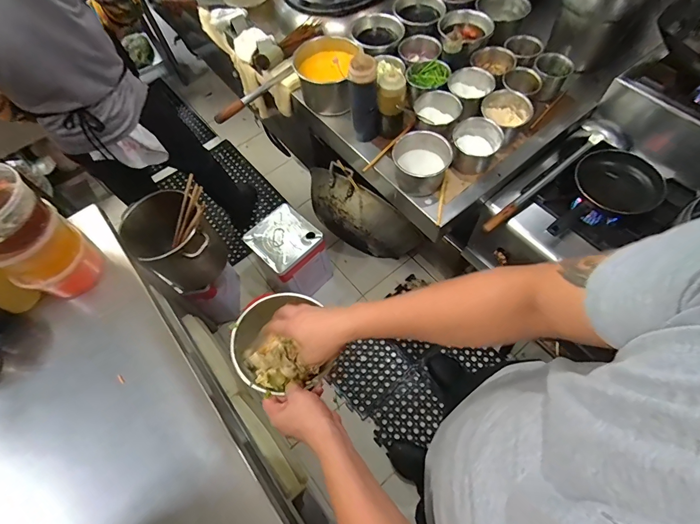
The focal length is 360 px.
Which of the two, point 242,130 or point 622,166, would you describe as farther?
point 242,130

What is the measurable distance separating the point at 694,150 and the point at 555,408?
0.92 meters

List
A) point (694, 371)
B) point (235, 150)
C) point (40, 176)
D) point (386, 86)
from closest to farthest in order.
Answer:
point (694, 371), point (386, 86), point (40, 176), point (235, 150)

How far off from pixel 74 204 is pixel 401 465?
77.90 inches

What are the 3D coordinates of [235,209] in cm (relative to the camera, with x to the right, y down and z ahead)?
(-56.6, -26.0, 177.8)

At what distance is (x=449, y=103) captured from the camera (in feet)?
3.12

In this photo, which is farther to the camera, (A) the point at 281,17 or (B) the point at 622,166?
(A) the point at 281,17

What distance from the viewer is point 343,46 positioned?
95.7cm

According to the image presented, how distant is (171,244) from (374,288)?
2.798ft

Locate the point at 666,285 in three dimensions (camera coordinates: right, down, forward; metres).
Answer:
(0.211, 0.016, 0.240)

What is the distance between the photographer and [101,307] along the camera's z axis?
0.83 meters

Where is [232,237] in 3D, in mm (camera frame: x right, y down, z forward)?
(-587, -122, 1798)

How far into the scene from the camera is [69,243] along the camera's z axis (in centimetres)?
71.3

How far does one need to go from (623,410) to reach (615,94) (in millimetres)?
1014

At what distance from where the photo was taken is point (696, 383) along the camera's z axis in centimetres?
19.5

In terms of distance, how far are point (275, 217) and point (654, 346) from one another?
1325mm

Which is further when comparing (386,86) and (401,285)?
(401,285)

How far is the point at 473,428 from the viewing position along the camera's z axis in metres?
0.42

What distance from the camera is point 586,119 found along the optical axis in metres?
0.97

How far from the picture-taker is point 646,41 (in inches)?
35.74

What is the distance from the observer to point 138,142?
112.3cm

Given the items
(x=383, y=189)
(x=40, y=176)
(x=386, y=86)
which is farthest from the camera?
(x=40, y=176)

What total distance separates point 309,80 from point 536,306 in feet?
2.83
